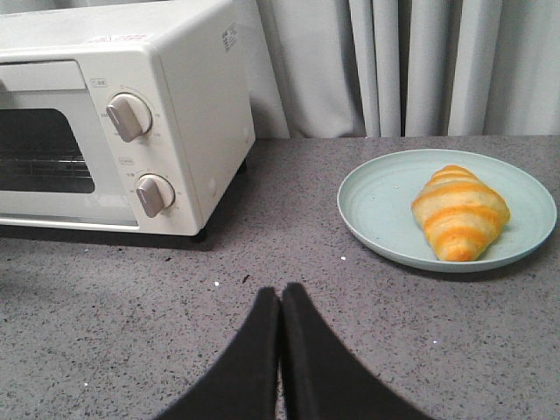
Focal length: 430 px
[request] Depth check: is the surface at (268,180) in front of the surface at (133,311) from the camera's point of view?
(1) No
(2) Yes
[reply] (1) No
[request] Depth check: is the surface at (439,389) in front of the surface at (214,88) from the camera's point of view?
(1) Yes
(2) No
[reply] (1) Yes
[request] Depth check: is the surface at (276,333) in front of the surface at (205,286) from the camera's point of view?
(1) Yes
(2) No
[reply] (1) Yes
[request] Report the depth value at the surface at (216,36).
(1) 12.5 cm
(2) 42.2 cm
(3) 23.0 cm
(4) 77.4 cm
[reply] (2) 42.2 cm
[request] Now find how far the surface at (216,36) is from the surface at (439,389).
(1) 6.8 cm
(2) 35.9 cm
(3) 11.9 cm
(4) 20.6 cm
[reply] (2) 35.9 cm
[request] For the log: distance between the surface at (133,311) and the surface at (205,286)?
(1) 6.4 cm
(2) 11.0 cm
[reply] (1) 6.4 cm
